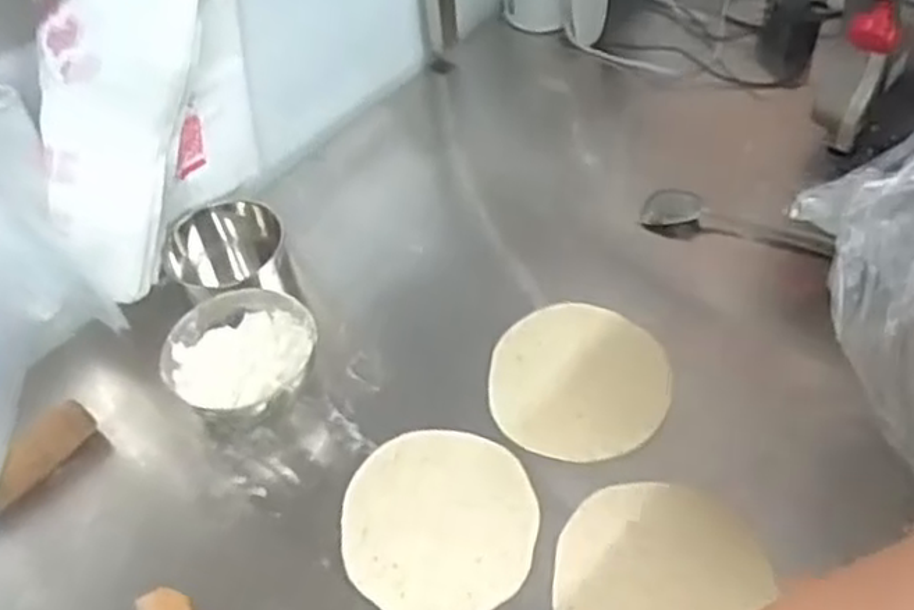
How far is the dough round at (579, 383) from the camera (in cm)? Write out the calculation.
Opposite edges: (487, 385), (672, 385)
Real size ≈ 13.5 cm
Size in pixels = 672 - 487 = 185 px
Focal length ≈ 930 px
Depth = focal length × real size / size in pixels = 930 × 13.5 / 185 = 67.9 cm
